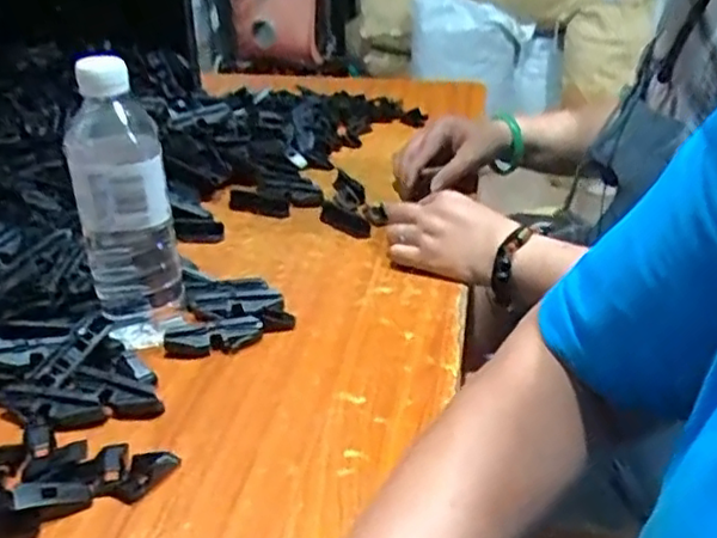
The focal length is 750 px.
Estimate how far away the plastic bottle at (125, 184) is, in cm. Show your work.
Opposite edges: (92, 55), (155, 344)
Actual size ≈ 22.0 cm
Apparent size = √((155 - 92)² + (344 - 55)²) = 296 px
Distance = focal length · actual size / apparent size = 750 · 22.0 / 296 = 55.7 cm
